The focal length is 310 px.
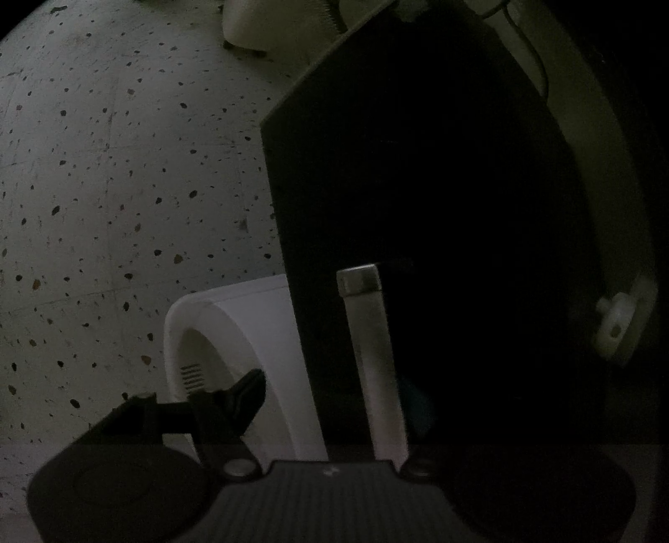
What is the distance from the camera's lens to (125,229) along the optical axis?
471mm

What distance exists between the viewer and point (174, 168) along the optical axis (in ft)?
1.749

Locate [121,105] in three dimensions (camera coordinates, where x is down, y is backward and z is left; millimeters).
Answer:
(-414, -442, 449)

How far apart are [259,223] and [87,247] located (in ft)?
1.226

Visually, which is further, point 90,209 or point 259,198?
point 259,198

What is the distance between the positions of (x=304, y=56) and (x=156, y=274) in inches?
28.68

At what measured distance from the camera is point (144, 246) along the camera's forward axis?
0.495 meters

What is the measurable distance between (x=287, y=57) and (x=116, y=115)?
51.0 cm

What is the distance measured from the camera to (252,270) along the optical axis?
2.109 ft

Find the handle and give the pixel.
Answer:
(369,354)

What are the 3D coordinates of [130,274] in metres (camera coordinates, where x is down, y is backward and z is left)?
(-0.047, -0.477, 0.368)

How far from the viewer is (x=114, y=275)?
1.499 ft

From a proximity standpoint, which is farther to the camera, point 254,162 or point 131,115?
point 254,162

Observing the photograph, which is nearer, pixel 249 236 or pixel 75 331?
pixel 75 331

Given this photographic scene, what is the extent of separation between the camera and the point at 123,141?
45.8 cm

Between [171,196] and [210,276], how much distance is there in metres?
0.184

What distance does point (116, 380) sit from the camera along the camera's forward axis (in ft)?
1.462

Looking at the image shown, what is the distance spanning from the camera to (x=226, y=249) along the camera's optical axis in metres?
0.608
